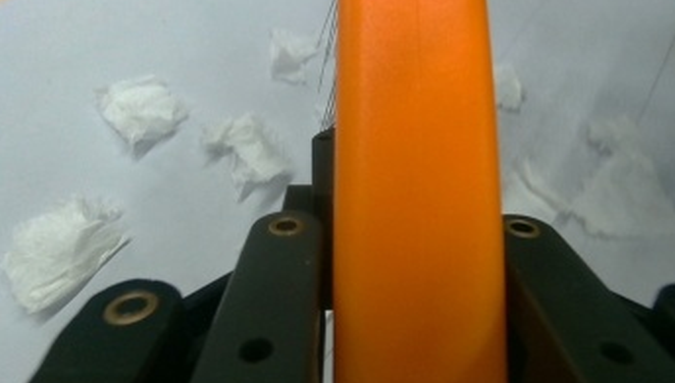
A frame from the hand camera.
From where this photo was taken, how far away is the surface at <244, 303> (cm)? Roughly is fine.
6 centimeters
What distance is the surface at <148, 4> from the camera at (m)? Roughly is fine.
0.30 meters
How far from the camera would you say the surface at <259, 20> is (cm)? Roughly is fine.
29 centimeters
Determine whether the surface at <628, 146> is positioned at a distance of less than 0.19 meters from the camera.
no
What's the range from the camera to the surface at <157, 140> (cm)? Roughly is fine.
24 centimeters
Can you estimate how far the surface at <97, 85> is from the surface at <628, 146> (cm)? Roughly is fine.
31 centimeters
